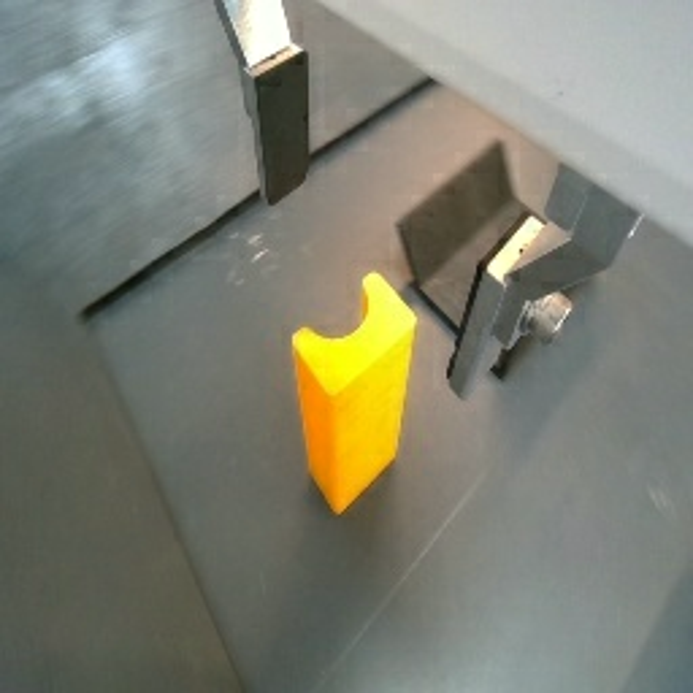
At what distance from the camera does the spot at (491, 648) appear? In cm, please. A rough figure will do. 22 cm
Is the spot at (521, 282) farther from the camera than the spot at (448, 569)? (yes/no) No
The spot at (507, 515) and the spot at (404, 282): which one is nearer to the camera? The spot at (507, 515)
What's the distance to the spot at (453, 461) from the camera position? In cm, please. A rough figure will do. 26 cm
